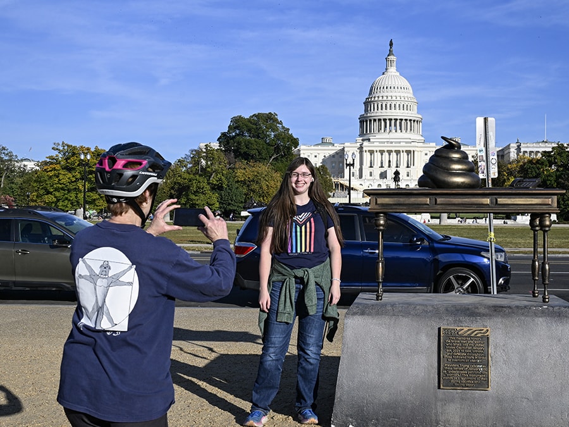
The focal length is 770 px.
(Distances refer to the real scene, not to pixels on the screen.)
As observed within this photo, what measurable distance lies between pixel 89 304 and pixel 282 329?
2.77 m

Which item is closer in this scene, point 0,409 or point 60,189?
point 0,409

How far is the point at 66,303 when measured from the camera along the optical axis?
12697 mm

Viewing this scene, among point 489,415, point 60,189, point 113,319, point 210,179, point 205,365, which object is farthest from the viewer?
point 210,179

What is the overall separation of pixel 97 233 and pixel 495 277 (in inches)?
389

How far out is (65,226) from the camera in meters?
12.9

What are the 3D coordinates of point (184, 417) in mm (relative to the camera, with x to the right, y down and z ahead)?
(-757, 1537, 5810)

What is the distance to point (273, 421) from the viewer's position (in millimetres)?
5734

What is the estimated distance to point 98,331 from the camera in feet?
10.00

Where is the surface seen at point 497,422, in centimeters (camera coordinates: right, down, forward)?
(148, 145, 534)

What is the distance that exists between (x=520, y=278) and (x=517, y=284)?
66.1 inches

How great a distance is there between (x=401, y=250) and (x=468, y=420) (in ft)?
22.7

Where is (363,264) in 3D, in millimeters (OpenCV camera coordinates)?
(1251, 804, 12253)

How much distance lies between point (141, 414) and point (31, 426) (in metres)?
2.94

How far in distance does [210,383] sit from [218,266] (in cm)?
393

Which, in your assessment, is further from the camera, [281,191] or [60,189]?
[60,189]

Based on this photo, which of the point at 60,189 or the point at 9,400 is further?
the point at 60,189

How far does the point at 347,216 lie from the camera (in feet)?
41.5

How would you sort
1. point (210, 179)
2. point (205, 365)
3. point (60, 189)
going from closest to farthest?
1. point (205, 365)
2. point (60, 189)
3. point (210, 179)

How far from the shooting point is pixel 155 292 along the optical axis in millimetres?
3080

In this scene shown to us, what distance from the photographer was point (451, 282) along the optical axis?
12.0 m

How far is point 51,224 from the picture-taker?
12.8 m

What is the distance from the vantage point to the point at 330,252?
230 inches
